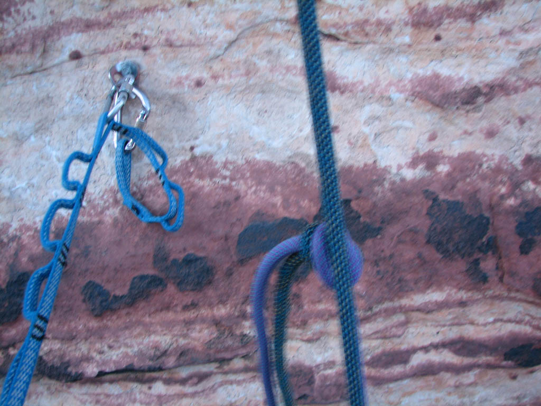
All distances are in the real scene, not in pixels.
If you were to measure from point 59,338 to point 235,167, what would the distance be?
447mm

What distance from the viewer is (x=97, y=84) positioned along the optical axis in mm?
810

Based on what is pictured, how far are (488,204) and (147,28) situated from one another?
28.1 inches

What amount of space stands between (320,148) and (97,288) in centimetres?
53

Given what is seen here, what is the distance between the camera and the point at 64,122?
815 millimetres

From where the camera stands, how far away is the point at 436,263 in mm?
748

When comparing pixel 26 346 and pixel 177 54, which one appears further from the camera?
pixel 177 54

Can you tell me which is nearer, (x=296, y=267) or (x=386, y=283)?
(x=296, y=267)

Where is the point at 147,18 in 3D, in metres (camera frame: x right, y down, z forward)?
(-0.24, -0.35, 0.80)

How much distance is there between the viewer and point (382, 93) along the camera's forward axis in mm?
782

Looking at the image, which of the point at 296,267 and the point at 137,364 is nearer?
the point at 296,267

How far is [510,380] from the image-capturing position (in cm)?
80

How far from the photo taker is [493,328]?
2.54 ft

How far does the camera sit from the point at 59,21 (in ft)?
2.69

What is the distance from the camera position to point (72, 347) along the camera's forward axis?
0.76 metres

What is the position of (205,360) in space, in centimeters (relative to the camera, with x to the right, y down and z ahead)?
(-12, 29, 76)

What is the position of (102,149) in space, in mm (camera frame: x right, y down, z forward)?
(-321, -103, 798)

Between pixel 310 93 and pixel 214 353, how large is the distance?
54 centimetres

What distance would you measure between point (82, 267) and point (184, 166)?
0.85 ft

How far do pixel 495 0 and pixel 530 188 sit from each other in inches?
13.7

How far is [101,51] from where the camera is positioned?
811mm
